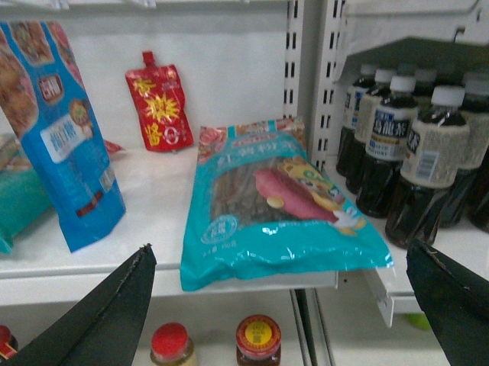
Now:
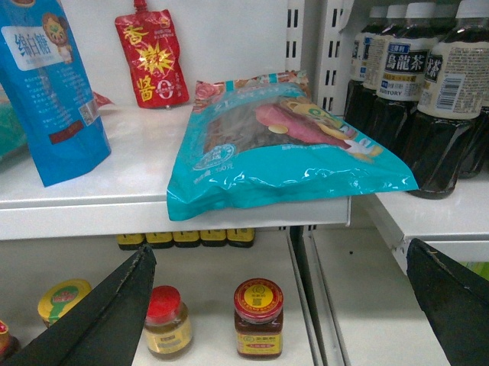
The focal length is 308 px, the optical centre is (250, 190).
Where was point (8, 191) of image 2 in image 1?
[39, 256]
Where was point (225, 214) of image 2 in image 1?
[229, 282]
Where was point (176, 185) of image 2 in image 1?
[187, 258]
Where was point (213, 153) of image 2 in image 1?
[218, 225]
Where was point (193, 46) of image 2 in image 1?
[197, 96]
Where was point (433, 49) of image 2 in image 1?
[413, 124]
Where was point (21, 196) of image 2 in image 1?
[51, 262]
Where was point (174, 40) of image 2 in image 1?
[180, 91]
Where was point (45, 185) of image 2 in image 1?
[71, 251]
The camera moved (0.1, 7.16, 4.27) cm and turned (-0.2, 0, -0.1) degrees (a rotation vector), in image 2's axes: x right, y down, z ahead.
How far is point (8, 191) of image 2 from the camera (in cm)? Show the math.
Same point in image 1: (39, 256)
Lens distortion: small
Without the rotation = (39, 256) rotated by (0.2, 0, 0.1) degrees = (39, 255)
Shift in y = 255 - 191 = 64 px
Pixels from centre = 255 - 190 = 65 px
Depth = (focal length × move down - pixels from centre × move ahead) / shift = (308 × 7.16 - 65 × 4.27) / 64 = (2205.28 - 277.55) / 64 = 1927.73 / 64 = 30.1 cm
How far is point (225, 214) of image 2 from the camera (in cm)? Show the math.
Same point in image 1: (229, 282)
Lens distortion: small
Without the rotation = (229, 282) rotated by (0.2, 0, 0.1) degrees = (229, 281)
Shift in y = 281 - 214 = 67 px
Pixels from centre = 281 - 190 = 91 px
Depth = (focal length × move down - pixels from centre × move ahead) / shift = (308 × 7.16 - 91 × 4.27) / 67 = (2205.28 - 388.57) / 67 = 1816.71 / 67 = 27.1 cm
